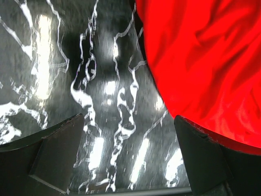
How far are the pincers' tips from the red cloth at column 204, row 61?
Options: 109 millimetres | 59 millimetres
109 millimetres
